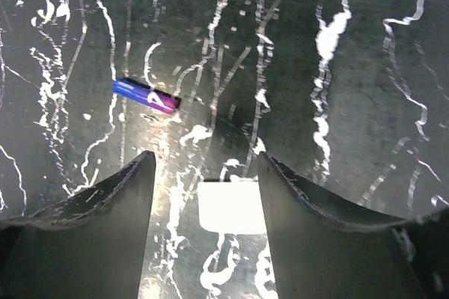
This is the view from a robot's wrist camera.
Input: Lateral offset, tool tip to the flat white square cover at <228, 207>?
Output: Right by 1.4 centimeters.
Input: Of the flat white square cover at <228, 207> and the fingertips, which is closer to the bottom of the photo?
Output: The flat white square cover at <228, 207>.
